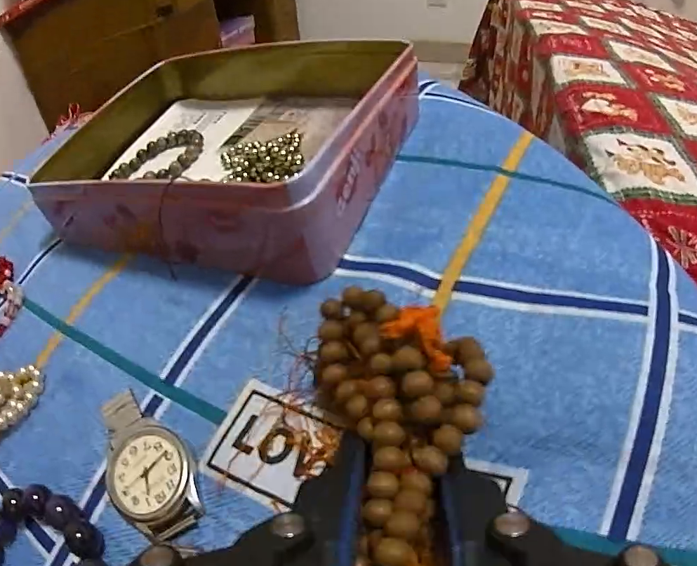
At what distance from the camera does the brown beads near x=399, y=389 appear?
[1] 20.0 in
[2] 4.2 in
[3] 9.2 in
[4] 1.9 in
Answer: 2
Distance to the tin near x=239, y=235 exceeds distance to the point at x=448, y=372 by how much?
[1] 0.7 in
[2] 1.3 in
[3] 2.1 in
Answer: 3
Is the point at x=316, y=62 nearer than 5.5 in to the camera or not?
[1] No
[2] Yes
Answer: 1
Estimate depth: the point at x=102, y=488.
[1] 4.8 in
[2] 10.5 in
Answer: 1
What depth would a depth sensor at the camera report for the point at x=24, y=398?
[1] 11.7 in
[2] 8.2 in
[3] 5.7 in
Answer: 3
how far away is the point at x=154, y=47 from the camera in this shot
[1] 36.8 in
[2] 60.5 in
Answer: 1
